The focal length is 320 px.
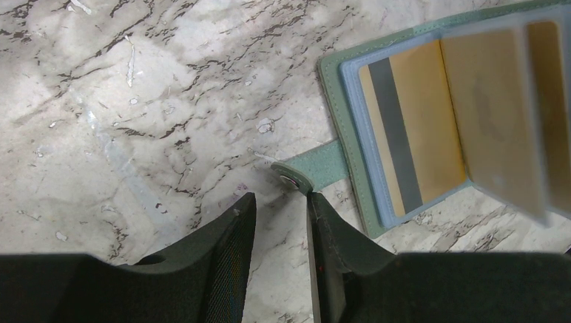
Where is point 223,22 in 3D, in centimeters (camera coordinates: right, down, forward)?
(-2.7, -6.1, 14.0)

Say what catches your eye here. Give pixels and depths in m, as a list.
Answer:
- loose leaf (498, 119): 0.149 m

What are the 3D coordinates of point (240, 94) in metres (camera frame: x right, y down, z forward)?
(-0.021, -0.031, 0.148)

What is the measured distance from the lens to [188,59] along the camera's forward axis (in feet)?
0.456

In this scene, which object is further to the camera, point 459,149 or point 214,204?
point 459,149

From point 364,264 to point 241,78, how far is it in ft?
0.345

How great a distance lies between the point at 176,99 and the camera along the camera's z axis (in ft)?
0.462

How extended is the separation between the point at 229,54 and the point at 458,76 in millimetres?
117

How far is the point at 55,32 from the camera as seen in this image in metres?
0.123

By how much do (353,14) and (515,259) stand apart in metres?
0.150

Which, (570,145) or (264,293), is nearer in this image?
(570,145)

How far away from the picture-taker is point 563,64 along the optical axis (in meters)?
0.112

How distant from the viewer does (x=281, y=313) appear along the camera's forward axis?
17.8cm

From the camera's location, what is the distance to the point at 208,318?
67 millimetres

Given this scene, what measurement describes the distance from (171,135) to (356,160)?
0.092 m

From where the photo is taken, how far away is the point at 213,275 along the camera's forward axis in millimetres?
71

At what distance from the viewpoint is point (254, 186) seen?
0.522 feet

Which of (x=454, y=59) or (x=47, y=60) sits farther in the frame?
(x=454, y=59)
